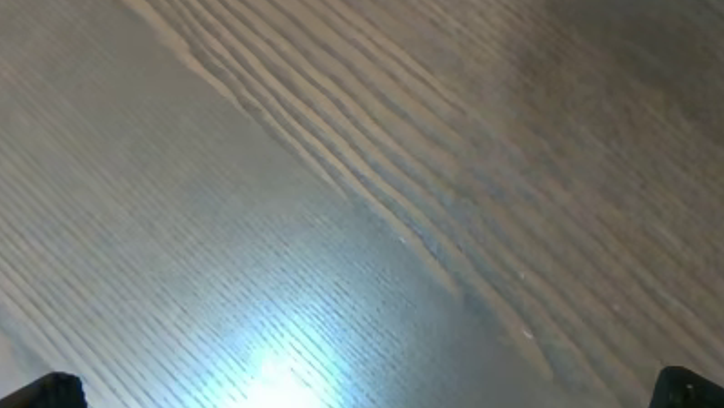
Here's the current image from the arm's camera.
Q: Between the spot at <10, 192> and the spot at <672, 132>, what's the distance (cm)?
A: 37.4 centimeters
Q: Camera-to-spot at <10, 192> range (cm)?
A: 35.1 centimeters
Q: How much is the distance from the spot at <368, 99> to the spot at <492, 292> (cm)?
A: 12.2 centimeters
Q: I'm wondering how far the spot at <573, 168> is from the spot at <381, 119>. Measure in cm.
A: 10.4 centimeters
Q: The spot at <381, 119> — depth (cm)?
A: 31.9 centimeters
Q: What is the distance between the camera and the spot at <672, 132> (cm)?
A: 29.9 centimeters
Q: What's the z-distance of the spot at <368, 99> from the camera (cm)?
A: 32.0 centimeters
